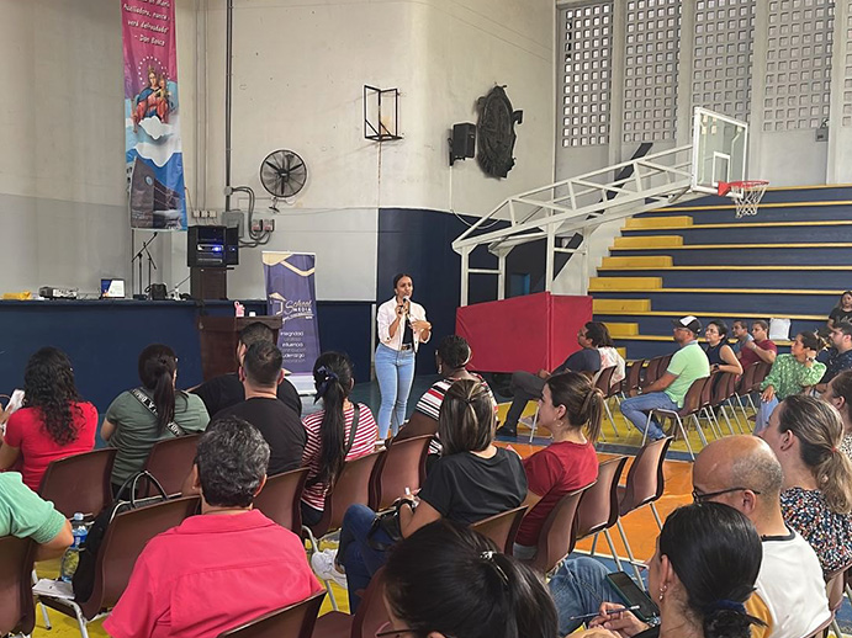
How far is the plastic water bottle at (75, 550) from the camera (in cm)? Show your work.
Edge pixels: (83, 513), (60, 577)
Actual size ≈ 26.0 cm
Size in pixels = √((83 - 60)² + (577 - 513)²) = 68 px
Focal length ≈ 940 px
Distance = focal length · actual size / size in pixels = 940 · 26.0 / 68 = 359.4 cm
